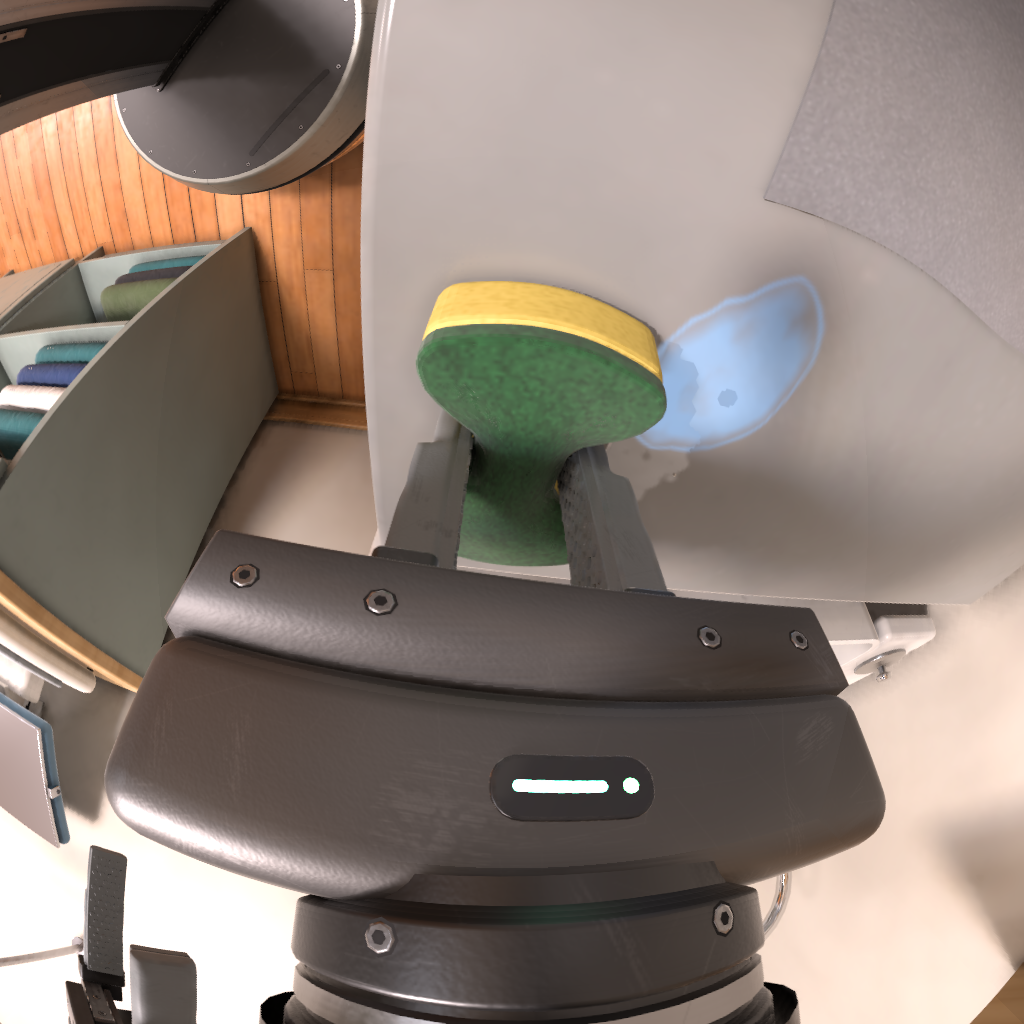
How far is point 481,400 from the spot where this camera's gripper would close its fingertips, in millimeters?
41

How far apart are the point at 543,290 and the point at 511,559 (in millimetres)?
97

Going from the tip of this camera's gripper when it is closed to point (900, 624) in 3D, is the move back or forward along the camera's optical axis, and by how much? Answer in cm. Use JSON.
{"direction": "forward", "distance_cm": 18.5}

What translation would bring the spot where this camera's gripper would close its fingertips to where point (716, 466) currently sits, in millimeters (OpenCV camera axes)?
(81, 6, 19)

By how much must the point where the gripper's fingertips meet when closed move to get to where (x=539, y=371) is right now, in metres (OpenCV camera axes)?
(0.004, -0.008, -0.049)

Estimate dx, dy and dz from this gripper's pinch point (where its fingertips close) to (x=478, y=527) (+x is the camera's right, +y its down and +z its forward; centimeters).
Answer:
(-1.3, 3.0, 0.3)

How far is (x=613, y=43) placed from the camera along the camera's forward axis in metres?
0.061

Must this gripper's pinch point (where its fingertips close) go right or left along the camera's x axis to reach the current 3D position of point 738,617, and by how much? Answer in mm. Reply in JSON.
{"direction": "right", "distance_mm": 37}

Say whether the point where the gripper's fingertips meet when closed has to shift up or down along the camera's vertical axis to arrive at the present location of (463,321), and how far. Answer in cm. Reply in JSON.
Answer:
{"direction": "up", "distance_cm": 2.1}

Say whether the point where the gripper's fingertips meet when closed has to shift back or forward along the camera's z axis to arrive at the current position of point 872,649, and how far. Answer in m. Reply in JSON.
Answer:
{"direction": "forward", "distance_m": 0.191}

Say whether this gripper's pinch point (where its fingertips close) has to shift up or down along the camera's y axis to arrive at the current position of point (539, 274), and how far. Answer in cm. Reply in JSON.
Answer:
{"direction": "up", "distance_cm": 4.1}

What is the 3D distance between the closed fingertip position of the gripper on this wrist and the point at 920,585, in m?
0.352

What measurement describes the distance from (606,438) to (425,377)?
50 millimetres

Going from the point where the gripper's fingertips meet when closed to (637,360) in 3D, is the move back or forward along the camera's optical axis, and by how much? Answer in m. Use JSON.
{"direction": "back", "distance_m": 0.044}

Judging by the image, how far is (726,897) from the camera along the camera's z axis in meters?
0.030

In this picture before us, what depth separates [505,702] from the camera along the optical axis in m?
0.052

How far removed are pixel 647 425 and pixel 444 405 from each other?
0.053 metres

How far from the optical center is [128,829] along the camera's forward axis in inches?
19.10

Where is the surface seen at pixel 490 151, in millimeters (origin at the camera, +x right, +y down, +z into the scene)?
(-5, -87, 85)

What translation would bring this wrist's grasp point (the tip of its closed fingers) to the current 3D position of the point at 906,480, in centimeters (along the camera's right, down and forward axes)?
(19.6, 0.9, 1.5)
